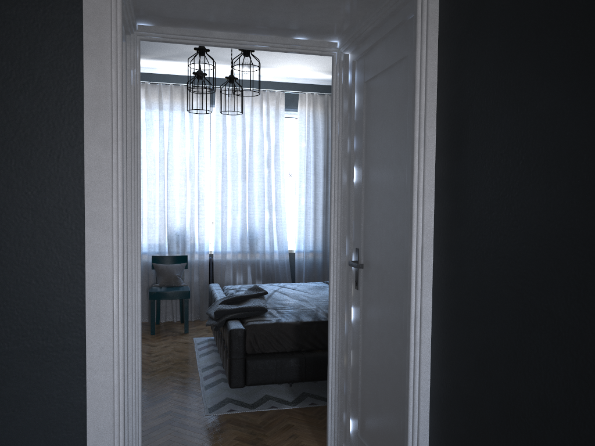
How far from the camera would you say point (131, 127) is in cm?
243

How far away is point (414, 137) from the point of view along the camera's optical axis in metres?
1.80

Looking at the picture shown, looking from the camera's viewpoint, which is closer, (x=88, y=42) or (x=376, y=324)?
(x=88, y=42)

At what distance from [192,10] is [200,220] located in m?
3.99

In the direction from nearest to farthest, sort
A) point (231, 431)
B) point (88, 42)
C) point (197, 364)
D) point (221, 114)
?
point (88, 42), point (231, 431), point (197, 364), point (221, 114)

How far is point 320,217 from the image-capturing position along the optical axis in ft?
21.2

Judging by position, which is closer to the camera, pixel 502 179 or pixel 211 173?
pixel 502 179

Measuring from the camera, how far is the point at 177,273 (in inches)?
228

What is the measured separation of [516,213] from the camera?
53.6 inches

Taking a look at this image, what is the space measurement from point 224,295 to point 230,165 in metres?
2.02

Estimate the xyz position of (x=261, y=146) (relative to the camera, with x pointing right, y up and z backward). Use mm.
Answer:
(-431, 1020, -6207)

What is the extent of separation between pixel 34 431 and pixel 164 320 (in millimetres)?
4570

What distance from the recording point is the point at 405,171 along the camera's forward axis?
2.08 meters

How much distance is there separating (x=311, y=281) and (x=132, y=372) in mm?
4110

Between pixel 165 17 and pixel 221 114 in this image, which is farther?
pixel 221 114

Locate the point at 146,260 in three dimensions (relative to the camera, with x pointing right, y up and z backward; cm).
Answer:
(-176, -34, -601)

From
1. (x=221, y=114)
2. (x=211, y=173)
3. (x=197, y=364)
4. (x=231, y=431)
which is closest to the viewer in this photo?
(x=231, y=431)

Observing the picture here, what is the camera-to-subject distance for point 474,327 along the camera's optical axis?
155 centimetres

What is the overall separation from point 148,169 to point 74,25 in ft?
14.8

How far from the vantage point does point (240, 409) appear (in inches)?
137

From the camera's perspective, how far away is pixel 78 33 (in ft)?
5.02

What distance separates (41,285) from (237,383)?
213 cm

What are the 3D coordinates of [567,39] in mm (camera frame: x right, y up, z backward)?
(622, 442, -1185)
